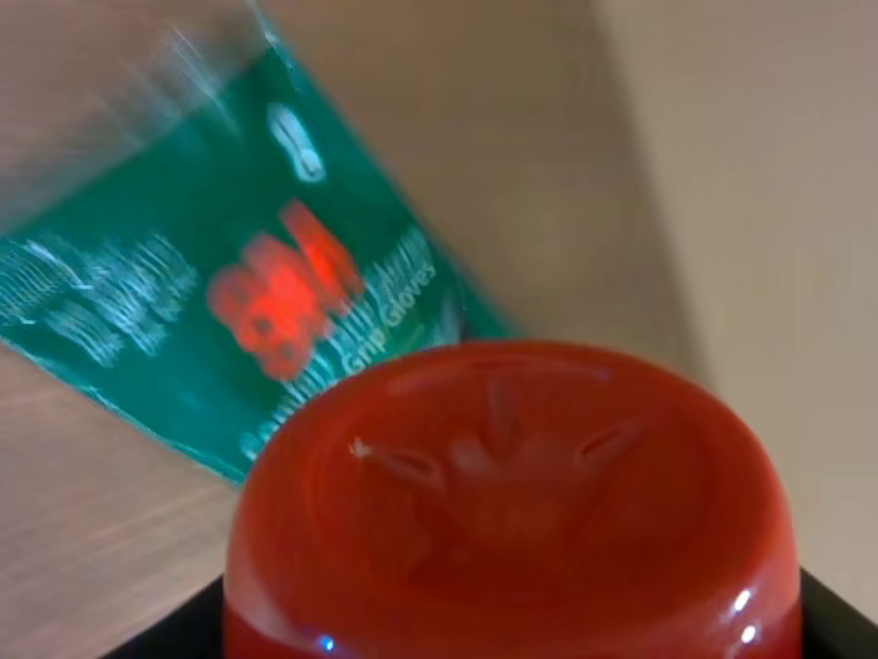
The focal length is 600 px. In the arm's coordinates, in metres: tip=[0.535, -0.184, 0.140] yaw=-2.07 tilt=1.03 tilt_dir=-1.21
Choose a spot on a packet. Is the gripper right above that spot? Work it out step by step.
Packet: at (233, 271)
Where the gripper would land: (185, 516)
Offset right in the picture ≈ 0.000 m
Offset up in the picture ≈ 0.084 m
Picture right, in the arm's axes = (cos(yaw), sin(yaw)) = (cos(-2.07), sin(-2.07)) = (-0.479, -0.878)
Picture up, in the arm's axes = (-sin(yaw), cos(yaw)) = (0.878, -0.479)
Move = offset right × picture right + offset up × picture up = 0.000 × (-0.479, -0.878) + 0.084 × (0.878, -0.479) = (0.074, -0.040) m
New position = tip + move = (0.535, -0.184) + (0.074, -0.040) = (0.609, -0.224) m
Distance to move = √(0.074² + (-0.040)²) = 0.084 m
Lined up (within 0.02 m)? 0.084 ≥ 0.02, so no
